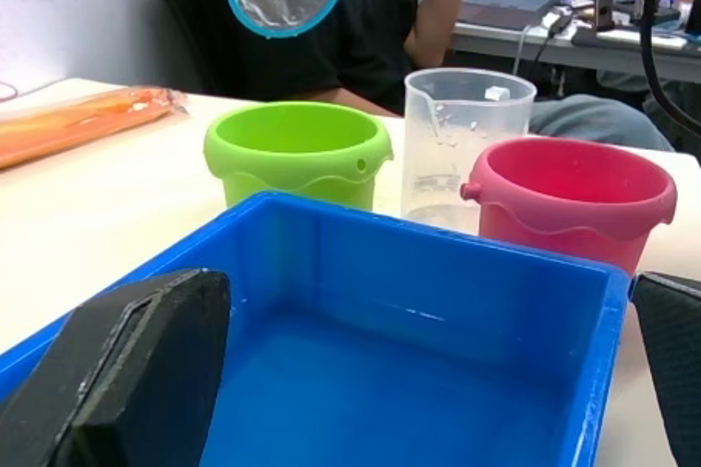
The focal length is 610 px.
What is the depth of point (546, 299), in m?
0.30
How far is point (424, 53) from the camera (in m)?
1.08
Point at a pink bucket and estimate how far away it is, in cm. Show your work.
Location: (558, 205)
Opposite edges: (471, 172), (670, 222)
Span in pixels = √((670 − 471)² + (222 − 172)²) = 205 px
Real span ≈ 11.5 cm
Distance = focal length × real span / span in pixels = 610 × 11.5 / 205 = 34.2 cm
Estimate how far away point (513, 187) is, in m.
0.33
